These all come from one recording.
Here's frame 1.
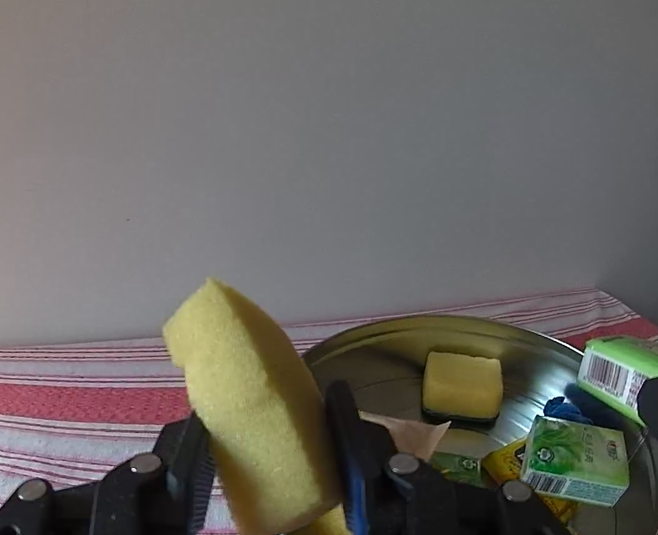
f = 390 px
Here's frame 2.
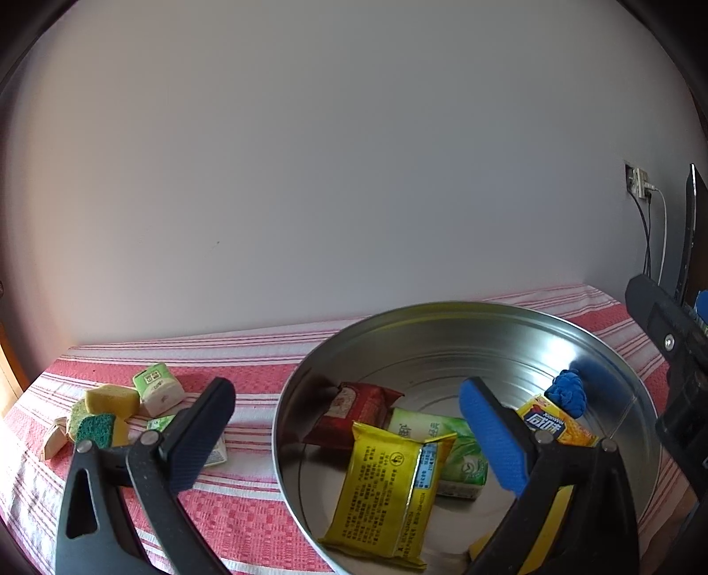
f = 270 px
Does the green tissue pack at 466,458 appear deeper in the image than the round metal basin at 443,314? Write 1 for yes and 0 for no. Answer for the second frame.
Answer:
0
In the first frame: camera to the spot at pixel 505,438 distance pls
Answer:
0.254 meters
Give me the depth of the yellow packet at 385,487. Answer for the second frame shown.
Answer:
0.116 meters
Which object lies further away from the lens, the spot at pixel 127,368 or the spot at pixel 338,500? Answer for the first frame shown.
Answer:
The spot at pixel 127,368
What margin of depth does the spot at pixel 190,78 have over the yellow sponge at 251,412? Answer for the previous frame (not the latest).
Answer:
0.239 meters
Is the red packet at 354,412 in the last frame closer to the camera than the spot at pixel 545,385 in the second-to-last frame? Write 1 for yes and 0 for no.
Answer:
1
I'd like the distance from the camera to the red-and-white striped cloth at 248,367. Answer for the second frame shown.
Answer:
0.299 meters
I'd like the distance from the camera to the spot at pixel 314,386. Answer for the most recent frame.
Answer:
0.192 meters
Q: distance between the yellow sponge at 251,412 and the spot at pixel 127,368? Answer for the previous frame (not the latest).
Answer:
0.313 meters
